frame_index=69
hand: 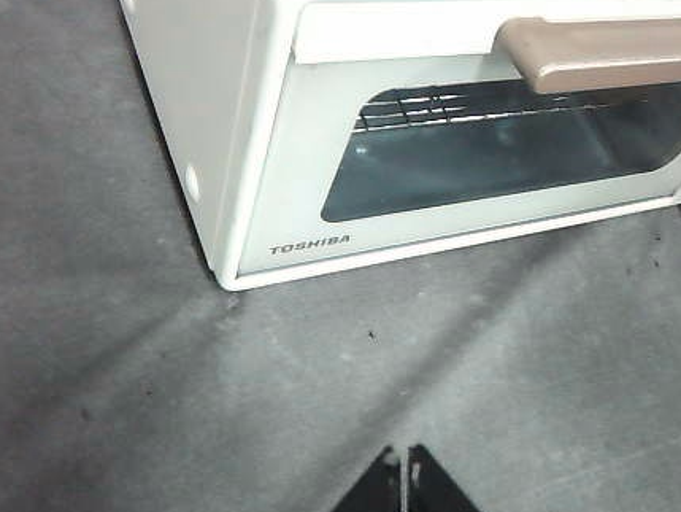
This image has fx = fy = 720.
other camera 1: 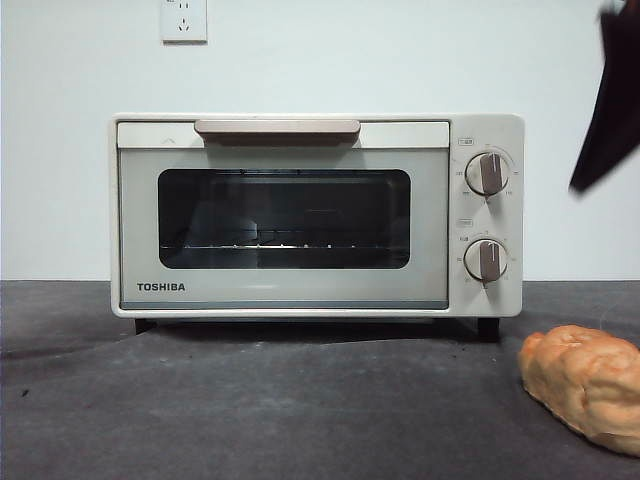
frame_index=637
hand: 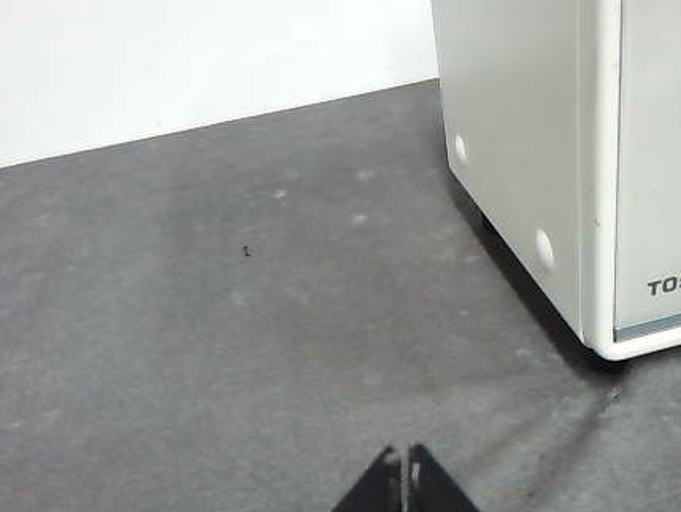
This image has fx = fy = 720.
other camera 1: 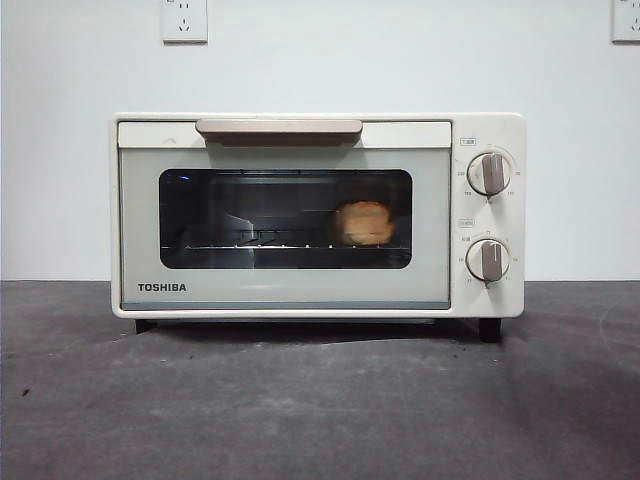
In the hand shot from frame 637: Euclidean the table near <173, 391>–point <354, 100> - 42.3 centimeters
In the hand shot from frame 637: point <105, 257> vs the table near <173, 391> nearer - the table near <173, 391>
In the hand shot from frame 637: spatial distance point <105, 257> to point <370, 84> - 33.5 centimeters
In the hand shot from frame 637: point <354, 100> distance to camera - 70.8 centimeters
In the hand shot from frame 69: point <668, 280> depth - 47.0 centimeters
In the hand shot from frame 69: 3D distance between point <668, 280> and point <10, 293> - 39.3 centimeters
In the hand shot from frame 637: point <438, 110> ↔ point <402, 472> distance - 55.7 centimeters
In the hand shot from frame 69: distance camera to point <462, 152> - 43.9 centimeters
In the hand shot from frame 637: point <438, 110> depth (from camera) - 64.2 centimeters
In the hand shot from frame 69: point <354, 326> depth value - 39.2 centimeters
